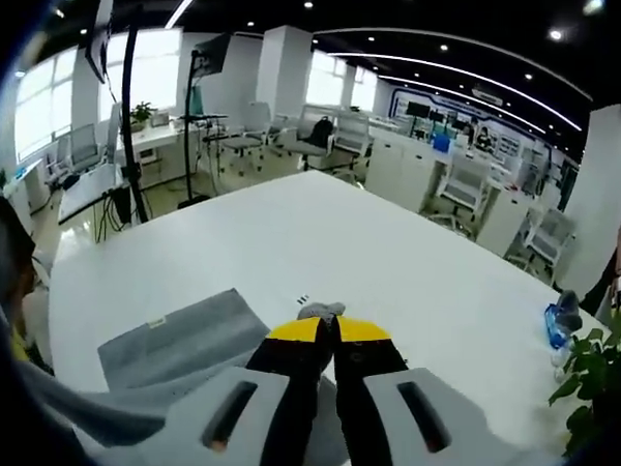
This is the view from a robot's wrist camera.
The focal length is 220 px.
### Compare the table seen at (321, 237) with the spot at (182, 356): which one is closer to the camera? Return JSON.
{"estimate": "spot at (182, 356)"}

### What's the distance between the table seen at (321, 237) and the spot at (231, 158)? I need it in feet. Return JSON.
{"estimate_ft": 10.5}

### When you look at this picture and think about how far things are from the camera, which would you say is nearer, the spot at (178, 201) or the spot at (249, 79)? Return JSON.
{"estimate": "spot at (178, 201)"}

### Judging by depth only, is the spot at (459, 337) nearer to the viewer than the spot at (231, 158)? Return JSON.
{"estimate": true}

### How far does the camera sit from the spot at (166, 159)? I need it in feet. Return JSON.
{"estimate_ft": 7.8}

### From where this photo was taken, how far away is the spot at (316, 56)? I need it in feet. Return JSON.
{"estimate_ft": 14.0}

